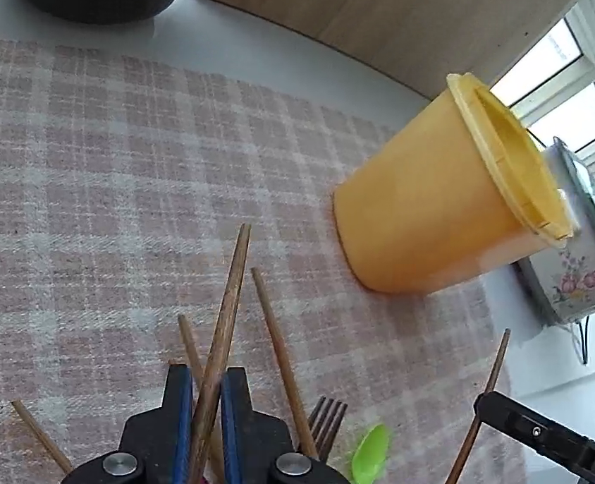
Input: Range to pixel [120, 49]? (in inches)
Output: Around 10.7 inches
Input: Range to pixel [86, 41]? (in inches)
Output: Around 10.0 inches
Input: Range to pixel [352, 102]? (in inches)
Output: Around 18.0 inches
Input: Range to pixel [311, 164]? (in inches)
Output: Around 13.5 inches
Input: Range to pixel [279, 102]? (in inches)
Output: Around 14.1 inches
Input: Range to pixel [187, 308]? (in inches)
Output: Around 8.5 inches
